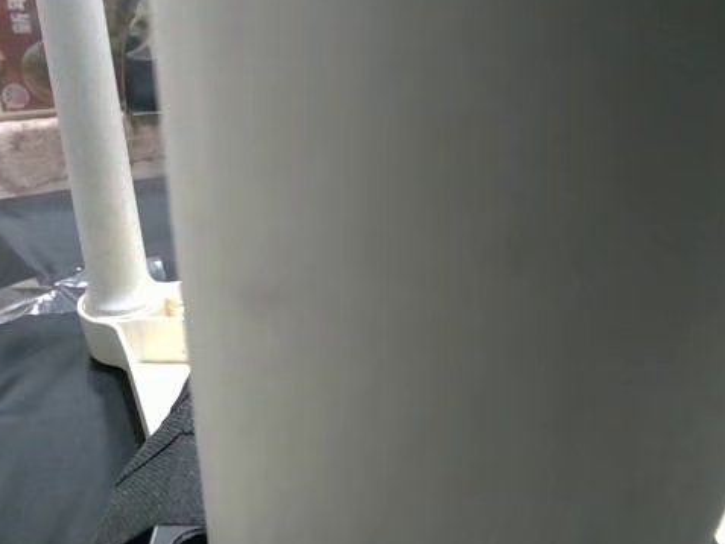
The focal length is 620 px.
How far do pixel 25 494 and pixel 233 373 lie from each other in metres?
0.238

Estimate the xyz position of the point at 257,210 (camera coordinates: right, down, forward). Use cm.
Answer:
(-1.1, -0.6, 6.2)

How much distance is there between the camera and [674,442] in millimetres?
63

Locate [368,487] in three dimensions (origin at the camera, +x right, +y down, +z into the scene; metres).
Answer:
(0.001, 0.022, 0.063)

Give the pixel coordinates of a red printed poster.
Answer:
(9, 49)

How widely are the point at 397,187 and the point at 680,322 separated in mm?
30

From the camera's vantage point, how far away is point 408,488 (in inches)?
2.48

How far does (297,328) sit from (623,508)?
3.9 centimetres

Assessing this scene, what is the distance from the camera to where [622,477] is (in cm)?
6.3

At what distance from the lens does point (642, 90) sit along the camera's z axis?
56mm

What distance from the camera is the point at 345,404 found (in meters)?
0.061

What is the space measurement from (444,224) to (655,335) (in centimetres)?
2.3

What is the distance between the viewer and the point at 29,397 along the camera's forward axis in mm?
295

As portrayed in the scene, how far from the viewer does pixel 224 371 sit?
0.066 m

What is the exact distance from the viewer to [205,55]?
0.061m

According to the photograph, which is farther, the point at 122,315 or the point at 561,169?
the point at 122,315
